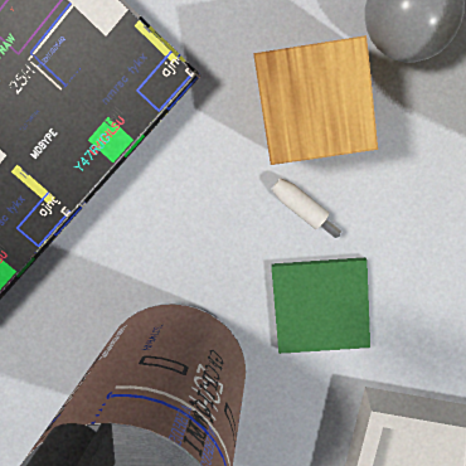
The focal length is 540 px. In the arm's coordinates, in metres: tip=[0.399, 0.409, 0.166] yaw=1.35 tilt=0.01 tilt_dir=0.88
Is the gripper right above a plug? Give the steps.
Plug: pixel (305, 207)
Going straight down, the gripper lands at: (288, 241)
Error right in the image ~ 0.008 m
Error up in the image ~ 0.020 m
Image right, in the arm's axes = (cos(yaw), sin(yaw)) = (cos(1.35), sin(1.35)) = (0.219, 0.976)
Image up, in the arm's axes = (-sin(yaw), cos(yaw)) = (-0.976, 0.219)
Move = error right * image right + error up * image up = 0.008 * (0.219, 0.976) + 0.020 * (-0.976, 0.219) = (-0.018, 0.012) m
New position = tip + move = (0.399, 0.409) + (-0.018, 0.012) = (0.381, 0.421) m
Distance to move = sqrt((-0.018)**2 + 0.012**2) = 0.022 m
Lined up (within 0.02 m)? 0.022 >= 0.02, so no
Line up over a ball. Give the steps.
Ball: pixel (414, 9)
Going straight down, the gripper lands at: (288, 241)
Error right in the image ~ 0.048 m
Error up in the image ~ 0.103 m
Image right, in the arm's axes = (cos(yaw), sin(yaw)) = (cos(1.35), sin(1.35)) = (0.219, 0.976)
Image up, in the arm's axes = (-sin(yaw), cos(yaw)) = (-0.976, 0.219)
Move = error right * image right + error up * image up = 0.048 * (0.219, 0.976) + 0.103 * (-0.976, 0.219) = (-0.090, 0.069) m
New position = tip + move = (0.399, 0.409) + (-0.090, 0.069) = (0.309, 0.478) m
Distance to move = sqrt((-0.090)**2 + 0.069**2) = 0.113 m
Already lined up (within 0.02 m)? 0.113 >= 0.02, so no
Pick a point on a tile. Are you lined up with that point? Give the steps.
Tile: pixel (321, 305)
Going straight down, the gripper lands at: (288, 241)
Error right in the image ~ 0.017 m
Error up in the image ~ -0.032 m
Image right, in the arm's axes = (cos(yaw), sin(yaw)) = (cos(1.35), sin(1.35)) = (0.219, 0.976)
Image up, in the arm's axes = (-sin(yaw), cos(yaw)) = (-0.976, 0.219)
Move = error right * image right + error up * image up = 0.017 * (0.219, 0.976) + (-0.032) * (-0.976, 0.219) = (0.035, 0.010) m
New position = tip + move = (0.399, 0.409) + (0.035, 0.010) = (0.434, 0.419) m
Distance to move = sqrt(0.035**2 + 0.010**2) = 0.036 m
Lined up (within 0.02 m)? 0.036 >= 0.02, so no
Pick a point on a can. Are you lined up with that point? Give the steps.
Can: pixel (163, 420)
Going straight down, the gripper lands at: (288, 241)
Error right in the image ~ -0.042 m
Error up in the image ~ -0.035 m
Image right, in the arm's axes = (cos(yaw), sin(yaw)) = (cos(1.35), sin(1.35)) = (0.219, 0.976)
Image up, in the arm's axes = (-sin(yaw), cos(yaw)) = (-0.976, 0.219)
Move = error right * image right + error up * image up = -0.042 * (0.219, 0.976) + (-0.035) * (-0.976, 0.219) = (0.025, -0.049) m
New position = tip + move = (0.399, 0.409) + (0.025, -0.049) = (0.424, 0.360) m
Distance to move = sqrt(0.025**2 + (-0.049)**2) = 0.055 m
Lined up (within 0.02 m)? 0.055 >= 0.02, so no
